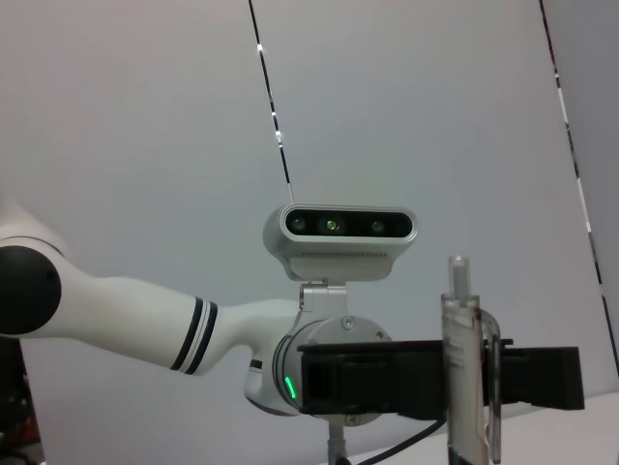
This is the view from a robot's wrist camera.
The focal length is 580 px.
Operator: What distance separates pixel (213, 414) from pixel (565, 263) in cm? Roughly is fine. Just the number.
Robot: 53
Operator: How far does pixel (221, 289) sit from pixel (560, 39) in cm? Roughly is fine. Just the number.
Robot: 58
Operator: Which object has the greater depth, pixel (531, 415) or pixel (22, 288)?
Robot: pixel (531, 415)
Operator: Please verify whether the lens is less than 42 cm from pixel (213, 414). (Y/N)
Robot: N.
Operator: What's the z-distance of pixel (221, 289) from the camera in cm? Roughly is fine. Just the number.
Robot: 80
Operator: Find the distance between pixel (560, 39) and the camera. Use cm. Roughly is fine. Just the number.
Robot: 81
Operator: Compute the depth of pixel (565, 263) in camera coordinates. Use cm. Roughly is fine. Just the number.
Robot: 83
